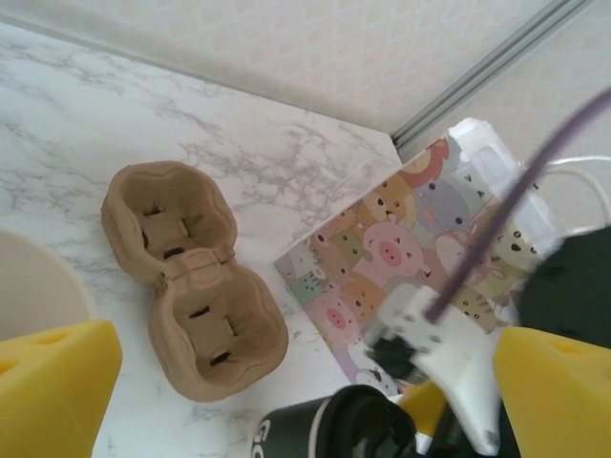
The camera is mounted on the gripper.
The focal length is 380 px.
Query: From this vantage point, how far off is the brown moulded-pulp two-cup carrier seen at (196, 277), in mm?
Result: About 318 mm.
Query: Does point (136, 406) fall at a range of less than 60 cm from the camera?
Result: Yes.
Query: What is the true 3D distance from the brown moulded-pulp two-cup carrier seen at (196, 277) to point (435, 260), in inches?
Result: approx 8.4 in
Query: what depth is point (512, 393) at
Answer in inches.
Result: Estimated at 3.5 in.
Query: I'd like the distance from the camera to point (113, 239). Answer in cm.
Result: Depth: 31.4 cm.
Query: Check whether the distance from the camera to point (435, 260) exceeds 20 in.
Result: No.
